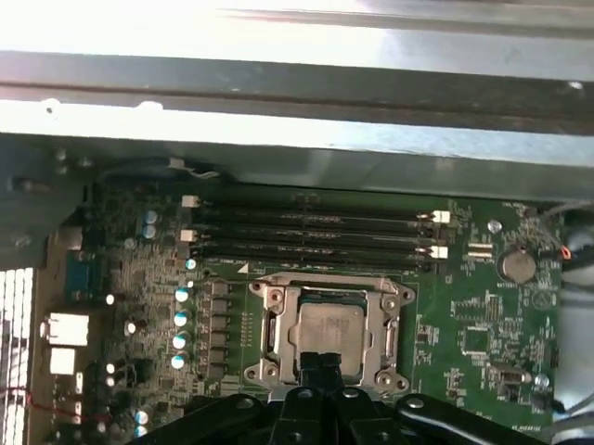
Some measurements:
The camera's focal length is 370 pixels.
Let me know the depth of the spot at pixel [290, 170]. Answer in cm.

19.1 centimetres

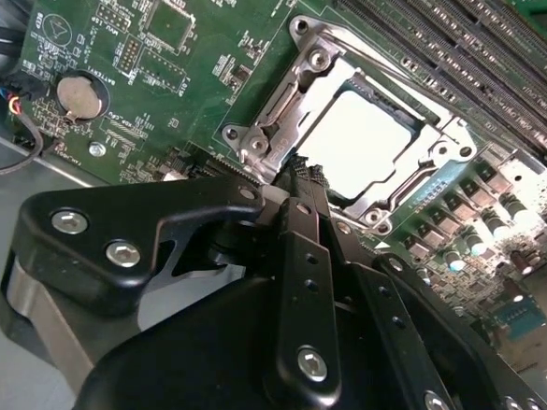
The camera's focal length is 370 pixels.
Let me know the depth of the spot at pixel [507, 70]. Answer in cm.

14.8 centimetres

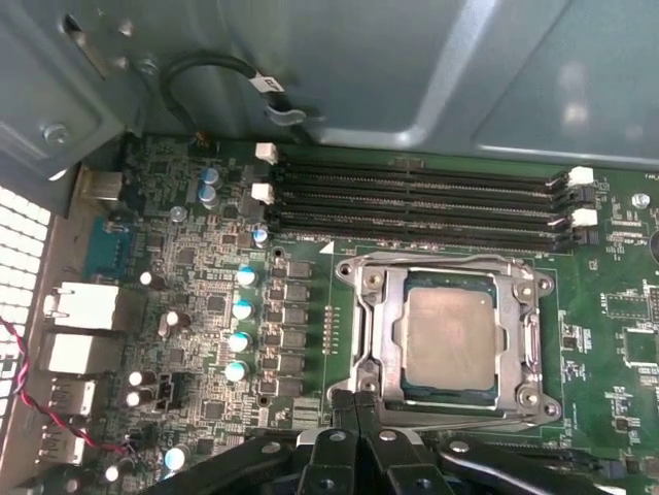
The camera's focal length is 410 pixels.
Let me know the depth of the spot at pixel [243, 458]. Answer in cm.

9.7 centimetres

